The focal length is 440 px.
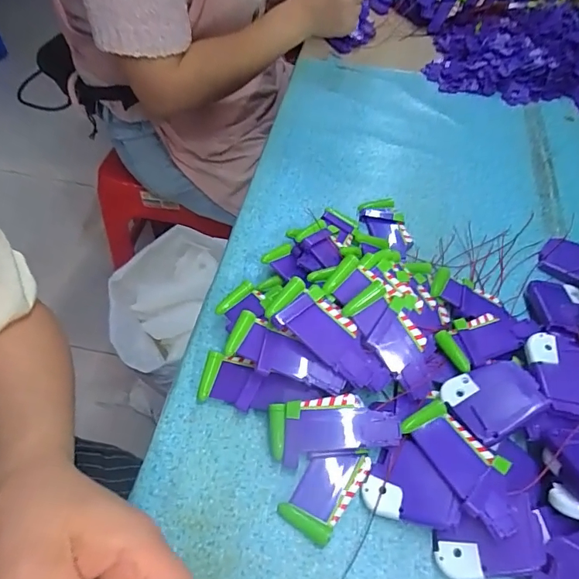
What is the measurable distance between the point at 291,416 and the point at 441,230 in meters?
0.251

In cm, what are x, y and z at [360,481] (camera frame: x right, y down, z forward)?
(4.9, 13.2, 29.8)

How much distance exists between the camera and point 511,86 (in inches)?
23.14

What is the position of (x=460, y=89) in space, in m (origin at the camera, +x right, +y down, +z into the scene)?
(0.234, -0.273, 0.592)

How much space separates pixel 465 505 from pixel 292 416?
12.3cm

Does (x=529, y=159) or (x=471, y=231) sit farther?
(x=529, y=159)

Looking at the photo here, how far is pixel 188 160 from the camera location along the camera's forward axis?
2.480 feet

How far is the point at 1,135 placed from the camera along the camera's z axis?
1.595m

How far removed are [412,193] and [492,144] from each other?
0.142 metres

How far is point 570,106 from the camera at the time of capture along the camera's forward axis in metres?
0.578

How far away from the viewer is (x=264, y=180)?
1.598 ft

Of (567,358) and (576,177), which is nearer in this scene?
(567,358)

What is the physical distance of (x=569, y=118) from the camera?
0.568 meters

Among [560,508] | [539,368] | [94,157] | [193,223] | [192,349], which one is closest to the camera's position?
[560,508]

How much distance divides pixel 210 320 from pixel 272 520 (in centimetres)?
16.5

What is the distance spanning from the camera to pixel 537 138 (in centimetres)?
53.8

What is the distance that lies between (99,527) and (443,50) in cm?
71.6

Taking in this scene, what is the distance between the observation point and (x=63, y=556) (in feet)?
0.621

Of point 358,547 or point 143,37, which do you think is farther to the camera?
point 143,37

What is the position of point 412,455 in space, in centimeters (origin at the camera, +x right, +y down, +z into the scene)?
(8.5, 11.5, 29.7)

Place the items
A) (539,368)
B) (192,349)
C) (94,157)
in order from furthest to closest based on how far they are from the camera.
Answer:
(94,157) > (192,349) > (539,368)

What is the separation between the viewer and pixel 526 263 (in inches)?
16.57

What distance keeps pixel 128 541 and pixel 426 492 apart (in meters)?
0.183
